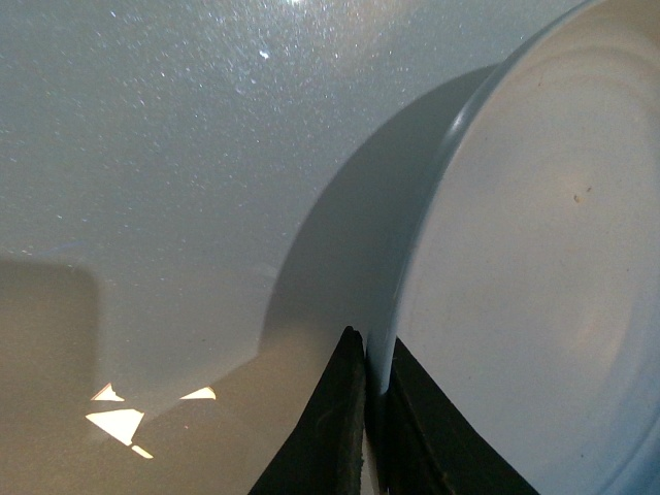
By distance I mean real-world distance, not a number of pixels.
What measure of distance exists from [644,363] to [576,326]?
55 millimetres

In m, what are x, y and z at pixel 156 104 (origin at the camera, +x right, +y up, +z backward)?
(-0.038, 0.033, -0.090)

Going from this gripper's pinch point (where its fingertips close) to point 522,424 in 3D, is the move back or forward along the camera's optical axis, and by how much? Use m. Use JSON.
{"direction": "forward", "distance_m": 0.041}

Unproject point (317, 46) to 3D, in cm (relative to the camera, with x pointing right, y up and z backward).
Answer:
(-0.3, 5.2, -10.4)

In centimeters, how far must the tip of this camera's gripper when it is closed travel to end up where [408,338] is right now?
1.6

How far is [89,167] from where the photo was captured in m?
0.087

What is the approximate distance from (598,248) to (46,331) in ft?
0.556

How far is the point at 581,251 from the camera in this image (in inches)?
5.59

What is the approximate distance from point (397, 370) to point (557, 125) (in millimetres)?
96

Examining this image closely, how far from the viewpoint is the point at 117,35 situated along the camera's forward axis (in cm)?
8.5

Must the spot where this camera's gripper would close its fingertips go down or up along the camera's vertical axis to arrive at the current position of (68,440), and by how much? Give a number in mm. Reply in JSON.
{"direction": "down", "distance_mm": 22}

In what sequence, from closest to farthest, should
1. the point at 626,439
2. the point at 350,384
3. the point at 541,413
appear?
1. the point at 350,384
2. the point at 541,413
3. the point at 626,439

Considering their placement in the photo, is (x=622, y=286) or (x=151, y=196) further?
(x=622, y=286)

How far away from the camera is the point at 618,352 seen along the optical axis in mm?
166

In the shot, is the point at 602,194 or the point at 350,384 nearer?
the point at 350,384

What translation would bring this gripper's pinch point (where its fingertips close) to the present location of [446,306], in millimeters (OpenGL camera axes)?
(24, 6, -14)

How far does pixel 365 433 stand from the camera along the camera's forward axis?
85 mm

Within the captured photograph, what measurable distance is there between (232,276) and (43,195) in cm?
4.4

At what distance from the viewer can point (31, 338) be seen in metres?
0.088

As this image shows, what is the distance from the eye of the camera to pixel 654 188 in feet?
0.510

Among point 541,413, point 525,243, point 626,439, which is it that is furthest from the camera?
point 626,439

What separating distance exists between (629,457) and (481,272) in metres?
0.135

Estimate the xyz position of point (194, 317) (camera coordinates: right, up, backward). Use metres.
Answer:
(-0.033, -0.016, -0.102)

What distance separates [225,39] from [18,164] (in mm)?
51

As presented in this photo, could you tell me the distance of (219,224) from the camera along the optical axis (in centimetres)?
10.0

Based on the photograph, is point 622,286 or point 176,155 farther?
point 622,286

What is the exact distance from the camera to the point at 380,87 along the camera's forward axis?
0.112 meters
